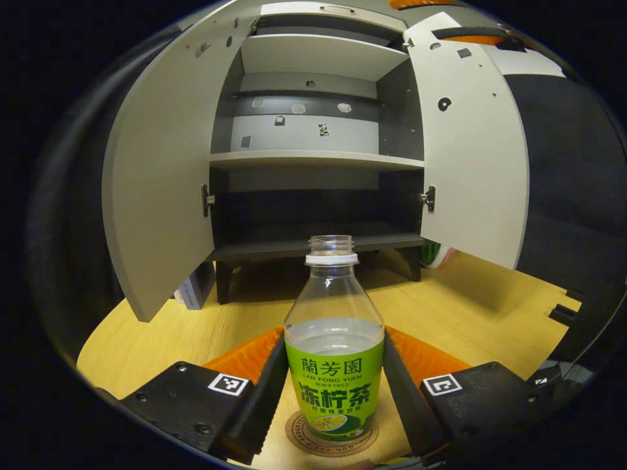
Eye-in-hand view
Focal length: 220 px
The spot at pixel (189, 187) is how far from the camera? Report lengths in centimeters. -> 25.6 cm, roughly.
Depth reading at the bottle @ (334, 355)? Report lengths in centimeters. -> It's roughly 9.5 cm from the lens.
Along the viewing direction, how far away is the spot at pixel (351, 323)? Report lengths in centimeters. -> About 10.6 cm from the camera.
